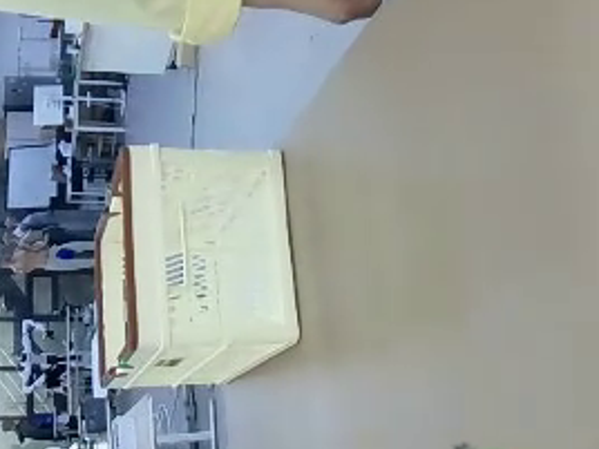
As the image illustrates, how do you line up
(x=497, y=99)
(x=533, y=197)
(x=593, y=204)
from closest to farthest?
(x=593, y=204) < (x=533, y=197) < (x=497, y=99)

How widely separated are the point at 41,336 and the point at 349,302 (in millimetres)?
4462

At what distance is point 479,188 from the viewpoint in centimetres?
59.5

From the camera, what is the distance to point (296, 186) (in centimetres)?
98.0

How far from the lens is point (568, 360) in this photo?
1.609 feet

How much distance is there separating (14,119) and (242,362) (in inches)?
173.16

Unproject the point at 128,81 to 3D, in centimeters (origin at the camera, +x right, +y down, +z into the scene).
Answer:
(-121.2, -103.0, 560.3)

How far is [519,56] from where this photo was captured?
0.54 meters

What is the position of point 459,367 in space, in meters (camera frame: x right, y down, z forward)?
(0.125, 0.110, 0.614)

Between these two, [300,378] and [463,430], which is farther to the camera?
[300,378]

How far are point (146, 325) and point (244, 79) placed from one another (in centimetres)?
336.7

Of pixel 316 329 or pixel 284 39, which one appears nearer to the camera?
pixel 316 329

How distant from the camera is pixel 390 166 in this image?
74.0 centimetres

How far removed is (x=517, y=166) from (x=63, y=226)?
4.82m

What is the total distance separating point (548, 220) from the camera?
51.6cm

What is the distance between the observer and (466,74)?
61.2 cm

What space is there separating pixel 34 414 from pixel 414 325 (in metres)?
4.63

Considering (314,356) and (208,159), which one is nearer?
(314,356)

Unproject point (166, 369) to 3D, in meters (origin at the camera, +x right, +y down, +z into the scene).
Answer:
(-0.176, 0.192, 1.043)

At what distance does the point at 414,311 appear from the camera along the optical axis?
2.249 feet

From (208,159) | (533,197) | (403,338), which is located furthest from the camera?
(208,159)

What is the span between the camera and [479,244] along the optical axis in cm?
59.3

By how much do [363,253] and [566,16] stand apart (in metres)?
0.36
